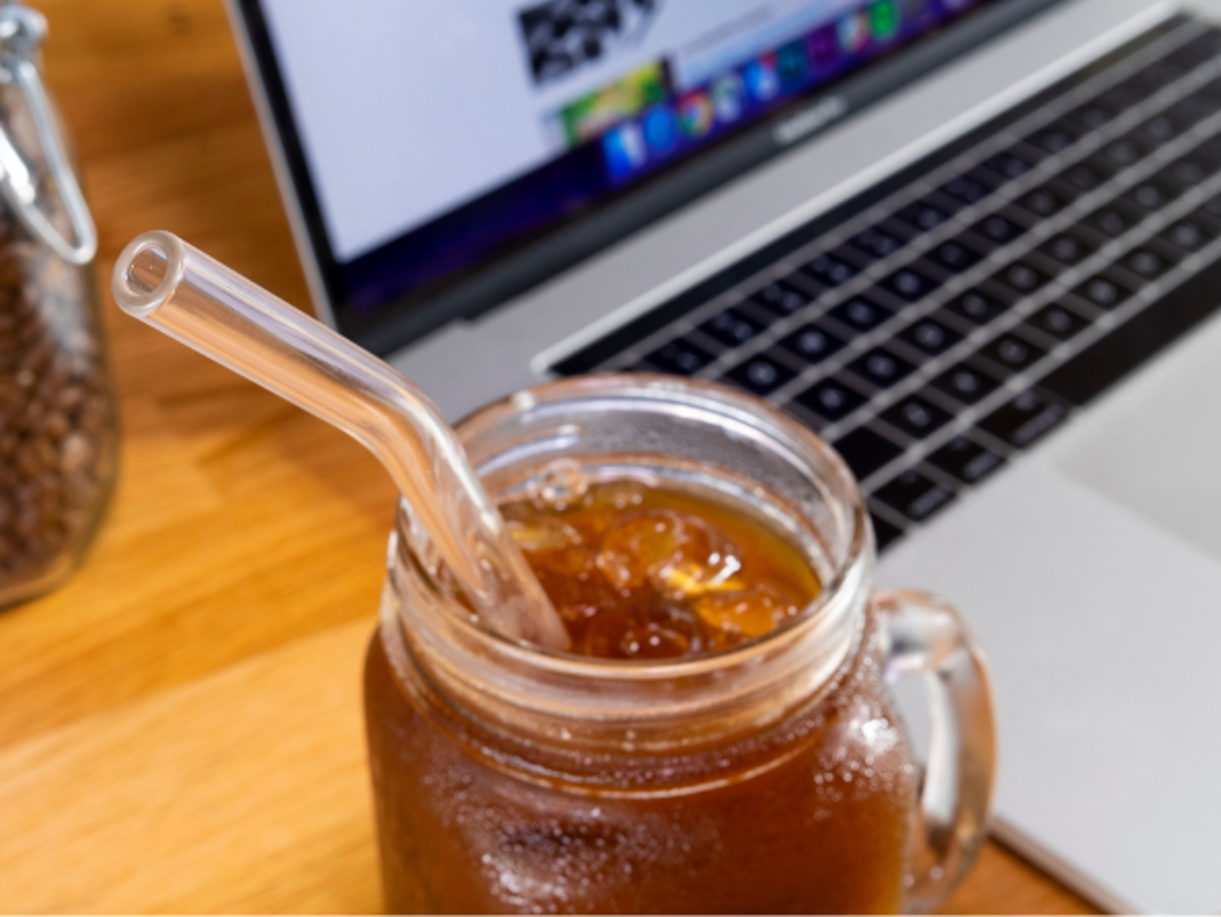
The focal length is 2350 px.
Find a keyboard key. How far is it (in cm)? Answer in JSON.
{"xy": [1156, 325], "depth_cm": 59.2}
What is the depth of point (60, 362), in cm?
50.2
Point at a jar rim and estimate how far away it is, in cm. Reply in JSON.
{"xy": [638, 683], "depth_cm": 35.0}
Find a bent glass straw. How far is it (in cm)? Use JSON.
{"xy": [346, 406], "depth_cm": 34.9}
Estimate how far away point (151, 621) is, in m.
0.511
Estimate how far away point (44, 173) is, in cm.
50.4
